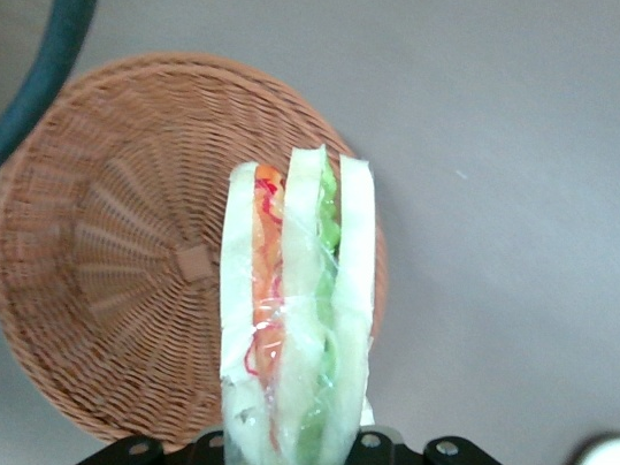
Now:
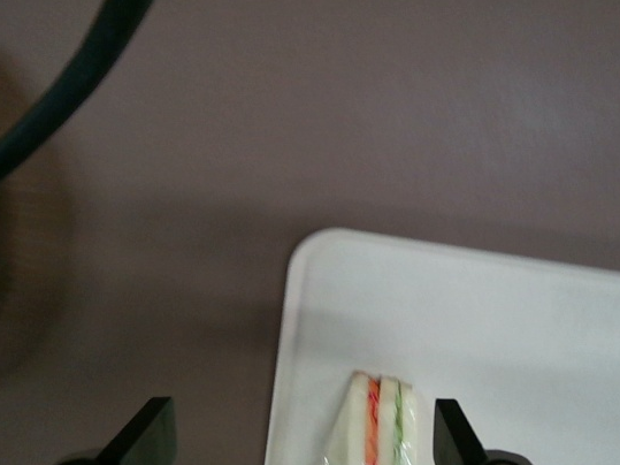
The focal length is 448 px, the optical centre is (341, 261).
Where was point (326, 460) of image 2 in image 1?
out of view
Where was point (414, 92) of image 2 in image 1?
out of view
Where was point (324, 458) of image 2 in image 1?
out of view
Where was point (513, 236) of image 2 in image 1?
out of view
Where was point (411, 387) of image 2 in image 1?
out of view
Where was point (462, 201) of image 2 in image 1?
out of view
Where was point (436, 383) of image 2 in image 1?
out of view
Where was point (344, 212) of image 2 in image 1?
out of view
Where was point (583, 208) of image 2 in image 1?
out of view
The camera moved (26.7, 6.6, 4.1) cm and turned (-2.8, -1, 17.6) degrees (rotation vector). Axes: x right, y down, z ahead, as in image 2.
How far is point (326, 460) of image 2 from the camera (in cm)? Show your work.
In image 1: out of view, so can't triangulate
Depth by eye ≈ 34.4 cm
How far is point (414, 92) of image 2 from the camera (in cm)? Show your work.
In image 1: out of view, so can't triangulate
Depth by eye ≈ 28.7 cm
